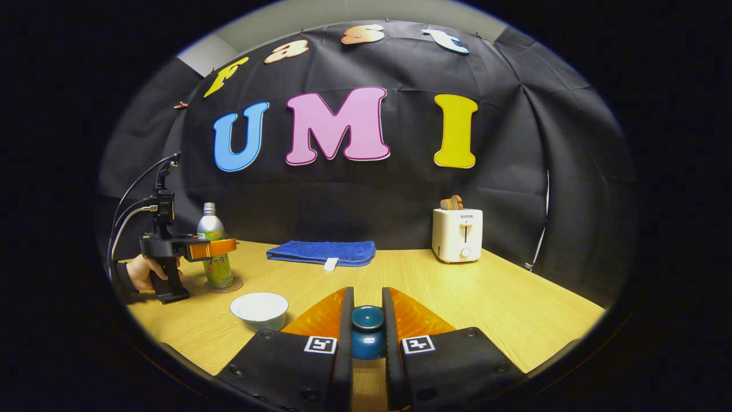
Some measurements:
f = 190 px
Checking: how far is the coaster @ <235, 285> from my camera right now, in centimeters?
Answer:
29.6
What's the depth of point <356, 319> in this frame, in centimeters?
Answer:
9.2
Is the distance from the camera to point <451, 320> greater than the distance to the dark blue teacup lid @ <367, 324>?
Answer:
yes
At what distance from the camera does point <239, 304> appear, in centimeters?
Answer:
17.0
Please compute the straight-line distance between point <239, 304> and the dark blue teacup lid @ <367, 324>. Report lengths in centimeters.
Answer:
19.9
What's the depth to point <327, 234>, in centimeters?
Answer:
68.0
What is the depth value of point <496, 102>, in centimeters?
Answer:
45.6
